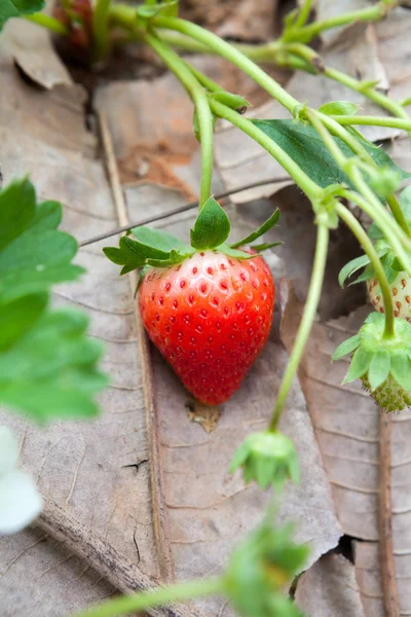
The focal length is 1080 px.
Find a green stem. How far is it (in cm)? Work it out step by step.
Pixel: (304, 321)
Endpoints: (273, 430), (327, 228)
Span in the image = √((327 − 273)² + (430 − 228)²) = 209 px
Real span ≈ 4.1 cm
Depth = focal length × real span ÷ span in the image = 1080 × 4.1 ÷ 209 = 21.2 cm
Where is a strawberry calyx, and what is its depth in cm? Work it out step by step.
Pixel: (181, 251)
Endpoints: (107, 255), (277, 220)
Span in the image = √((277 − 107)² + (255 − 220)²) = 174 px
Real span ≈ 4.1 cm
Depth = focal length × real span ÷ span in the image = 1080 × 4.1 ÷ 174 = 25.4 cm
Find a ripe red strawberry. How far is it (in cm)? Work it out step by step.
Pixel: (210, 318)
Endpoints: (210, 250), (210, 402)
Span in the image = 402 − 250 = 152 px
Real span ≈ 3.6 cm
Depth = focal length × real span ÷ span in the image = 1080 × 3.6 ÷ 152 = 25.6 cm
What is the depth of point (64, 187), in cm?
30.3
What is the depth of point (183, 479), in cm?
26.6
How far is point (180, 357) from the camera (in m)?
0.263
